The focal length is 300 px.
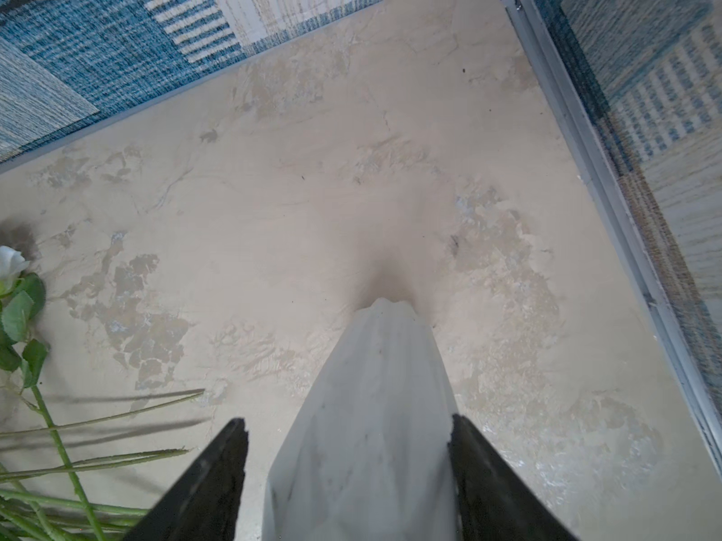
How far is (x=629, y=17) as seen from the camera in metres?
0.291

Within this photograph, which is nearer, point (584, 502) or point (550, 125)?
point (584, 502)

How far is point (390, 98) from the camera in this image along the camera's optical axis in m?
0.350

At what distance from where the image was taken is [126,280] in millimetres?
352

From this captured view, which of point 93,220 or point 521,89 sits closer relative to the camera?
point 521,89

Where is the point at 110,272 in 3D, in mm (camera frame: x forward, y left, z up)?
(355, 303, -3)

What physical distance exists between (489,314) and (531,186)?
13.2cm

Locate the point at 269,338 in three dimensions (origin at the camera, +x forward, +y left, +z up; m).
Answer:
(0.329, 0.101, -0.069)

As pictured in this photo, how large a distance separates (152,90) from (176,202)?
16.2 cm

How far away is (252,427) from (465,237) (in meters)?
0.293

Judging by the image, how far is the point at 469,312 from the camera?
315 mm

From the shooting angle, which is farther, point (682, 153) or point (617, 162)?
point (617, 162)

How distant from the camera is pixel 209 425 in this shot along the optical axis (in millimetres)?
324

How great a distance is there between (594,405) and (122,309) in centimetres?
50.9

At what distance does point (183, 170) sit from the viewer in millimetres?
363

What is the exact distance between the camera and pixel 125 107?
40.1 centimetres

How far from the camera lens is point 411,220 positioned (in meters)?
0.331
